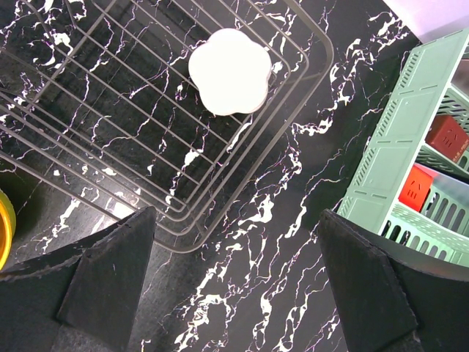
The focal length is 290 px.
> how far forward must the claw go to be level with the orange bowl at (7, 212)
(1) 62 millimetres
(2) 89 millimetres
1
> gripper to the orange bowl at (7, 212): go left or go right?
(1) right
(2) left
2
